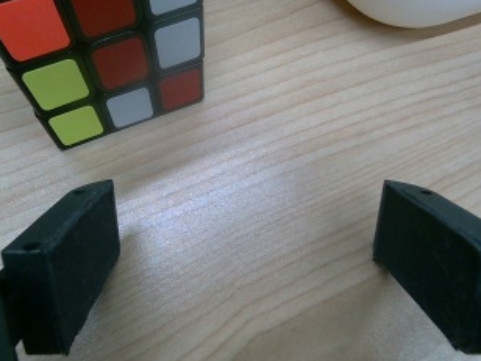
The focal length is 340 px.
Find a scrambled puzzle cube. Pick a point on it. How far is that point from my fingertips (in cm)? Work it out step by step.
Where the fingertips would meet: pixel (243, 204), depth ≈ 11.4 cm
Scrambled puzzle cube: pixel (102, 52), depth ≈ 9.3 cm
Forward = object depth − fingertip depth = 9.3 − 11.4 = -2.1 cm
Right of the fingertips ≈ -4.0 cm
Down from the fingertips ≈ -4.3 cm
Straight-line distance = √(forward² + right² + down²) = √((-2.1)² + (-4.0)² + (-4.3)²) = 6.2 cm
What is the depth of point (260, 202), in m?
0.11
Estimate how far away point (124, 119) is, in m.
0.12
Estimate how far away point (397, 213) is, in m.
0.08
